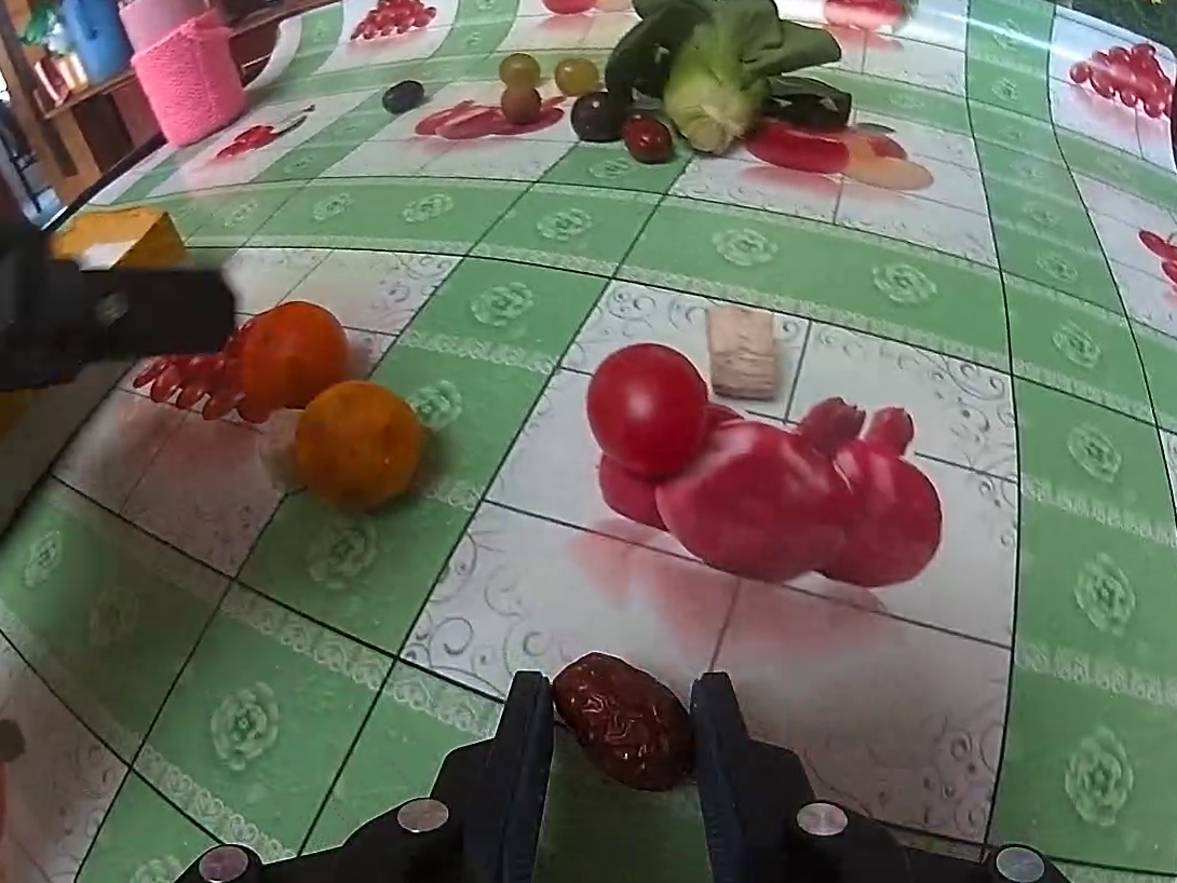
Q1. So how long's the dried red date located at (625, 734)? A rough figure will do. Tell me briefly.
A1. Tip to tip, the dried red date located at (625, 734) measures about 3 centimetres.

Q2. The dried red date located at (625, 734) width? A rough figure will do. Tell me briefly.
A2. The true width of the dried red date located at (625, 734) is 2 centimetres.

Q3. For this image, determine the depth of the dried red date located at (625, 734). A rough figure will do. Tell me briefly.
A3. In camera coordinates, the dried red date located at (625, 734) has a depth of 11 centimetres.

